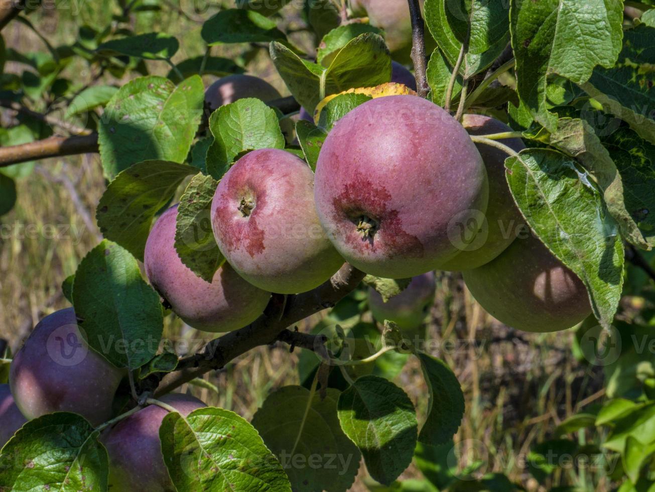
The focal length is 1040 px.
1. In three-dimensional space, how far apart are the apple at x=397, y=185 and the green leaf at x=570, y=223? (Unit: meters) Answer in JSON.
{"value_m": 0.074}
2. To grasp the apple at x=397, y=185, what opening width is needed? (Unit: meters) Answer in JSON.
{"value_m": 0.073}
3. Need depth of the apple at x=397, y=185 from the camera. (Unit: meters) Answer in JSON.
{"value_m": 0.407}
